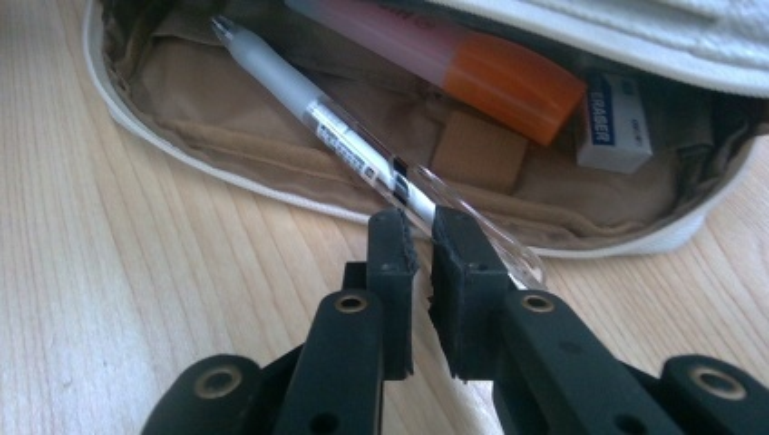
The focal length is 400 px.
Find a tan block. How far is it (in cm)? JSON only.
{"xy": [476, 151], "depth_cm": 12.7}
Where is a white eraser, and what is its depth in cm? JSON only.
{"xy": [612, 124], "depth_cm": 12.2}
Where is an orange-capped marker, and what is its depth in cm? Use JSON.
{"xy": [454, 62], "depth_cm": 12.6}
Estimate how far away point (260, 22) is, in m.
0.16
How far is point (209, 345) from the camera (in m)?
0.11
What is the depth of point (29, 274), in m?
0.12
